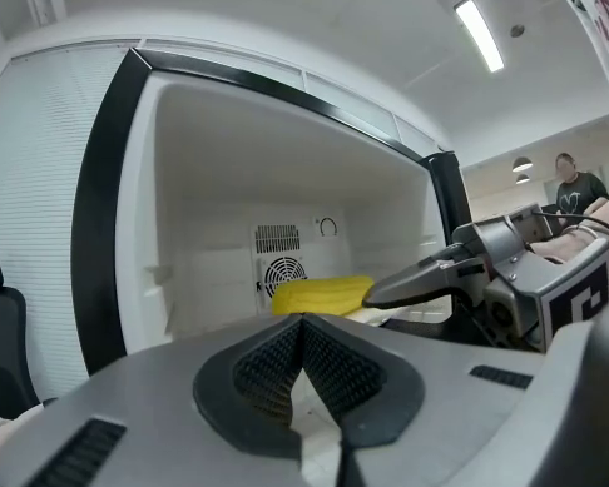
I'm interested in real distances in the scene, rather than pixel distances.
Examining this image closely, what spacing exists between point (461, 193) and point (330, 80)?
4.942 ft

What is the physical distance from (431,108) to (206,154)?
3579 millimetres

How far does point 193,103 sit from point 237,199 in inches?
7.61

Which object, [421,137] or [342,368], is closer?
[342,368]

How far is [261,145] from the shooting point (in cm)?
15.1

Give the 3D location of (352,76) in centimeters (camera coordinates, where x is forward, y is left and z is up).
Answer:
(134.5, -46.2, 154.2)

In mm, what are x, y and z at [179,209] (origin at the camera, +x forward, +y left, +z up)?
(233, 175, 44)

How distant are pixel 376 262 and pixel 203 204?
1.079 feet

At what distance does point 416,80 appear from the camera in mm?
1733

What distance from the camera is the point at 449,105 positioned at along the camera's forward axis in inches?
83.24

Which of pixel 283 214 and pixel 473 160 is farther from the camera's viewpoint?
pixel 473 160

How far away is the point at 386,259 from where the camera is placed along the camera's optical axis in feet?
1.142

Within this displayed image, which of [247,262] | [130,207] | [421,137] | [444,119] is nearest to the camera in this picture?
[130,207]

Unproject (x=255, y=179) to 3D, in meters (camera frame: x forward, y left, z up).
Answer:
(0.220, 0.061, 0.078)

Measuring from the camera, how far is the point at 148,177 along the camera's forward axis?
0.076 meters

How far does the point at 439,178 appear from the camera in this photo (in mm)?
265

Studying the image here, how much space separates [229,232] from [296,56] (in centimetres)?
157.8

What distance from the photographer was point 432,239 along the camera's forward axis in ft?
0.898

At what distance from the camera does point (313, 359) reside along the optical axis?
9.9 centimetres

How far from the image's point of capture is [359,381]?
6.9cm

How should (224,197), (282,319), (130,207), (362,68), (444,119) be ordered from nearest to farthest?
(130,207) → (282,319) → (224,197) → (362,68) → (444,119)

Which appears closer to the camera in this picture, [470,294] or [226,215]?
[470,294]

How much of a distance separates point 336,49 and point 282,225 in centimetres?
205.1
